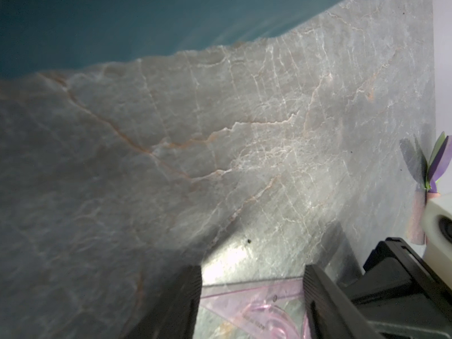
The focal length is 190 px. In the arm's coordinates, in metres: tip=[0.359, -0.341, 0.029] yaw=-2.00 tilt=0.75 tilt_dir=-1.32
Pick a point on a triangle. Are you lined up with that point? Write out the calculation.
Triangle: at (251, 296)
Spot straight below the gripper: (229, 259)
Error right in the image ≈ 0.017 m
Error up in the image ≈ -0.027 m
Image right, in the arm's axes = (cos(yaw), sin(yaw)) = (cos(-2.00), sin(-2.00)) = (-0.416, -0.909)
Image up, in the arm's axes = (-sin(yaw), cos(yaw)) = (0.909, -0.416)
Move = error right × image right + error up × image up = 0.017 × (-0.416, -0.909) + (-0.027) × (0.909, -0.416) = (-0.032, -0.004) m
Target = tip + move = (0.359, -0.341) + (-0.032, -0.004) = (0.327, -0.345) m
Distance to move = √((-0.032)² + (-0.004)²) = 0.032 m
Lined up (within 0.02 m)? 0.032 ≥ 0.02, so no
